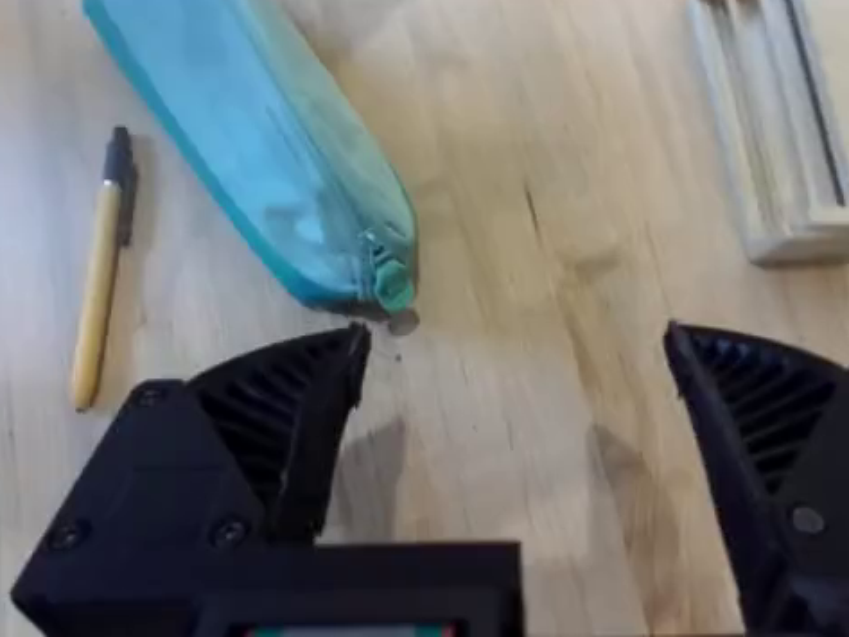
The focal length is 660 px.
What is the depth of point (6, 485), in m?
0.303
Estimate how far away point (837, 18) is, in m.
0.394
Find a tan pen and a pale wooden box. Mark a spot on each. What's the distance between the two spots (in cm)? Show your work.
Tan pen: pixel (101, 277), depth ≈ 32.7 cm
Pale wooden box: pixel (822, 124), depth ≈ 38.3 cm
Offset in the image plane ≈ 39.7 cm
Depth offset = 38.3 - 32.7 = 5.6 cm
Straight-line distance = √(offset in the image plane² + depth offset²) = √(39.7² + 5.6²) = 40.1 cm
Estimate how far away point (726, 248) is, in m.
0.401
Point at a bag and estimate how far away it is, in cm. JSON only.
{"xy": [248, 144], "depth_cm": 31.1}
